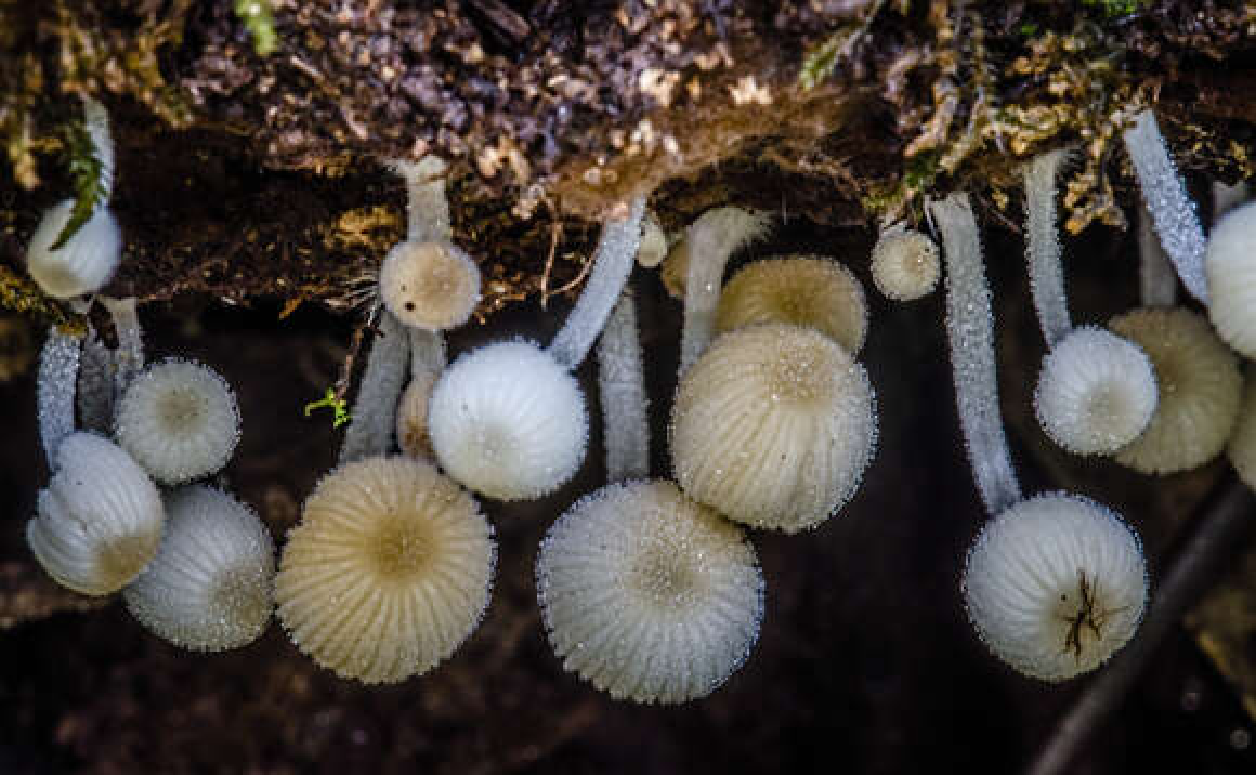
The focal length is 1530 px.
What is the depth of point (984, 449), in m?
0.07
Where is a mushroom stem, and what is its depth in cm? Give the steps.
Location: (973, 353)
Endpoints: (951, 195), (997, 511)
Apparent span = sqrt((997 - 951)^2 + (511 - 195)^2) = 319 px
Actual span ≈ 1.4 cm
Depth = focal length * actual span / apparent span = 1530 * 1.4 / 319 = 6.7 cm
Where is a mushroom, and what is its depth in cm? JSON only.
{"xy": [384, 570], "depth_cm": 5.9}
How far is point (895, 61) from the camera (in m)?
0.06
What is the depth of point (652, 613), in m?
0.06
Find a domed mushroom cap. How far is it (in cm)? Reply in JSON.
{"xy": [648, 594], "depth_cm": 6.0}
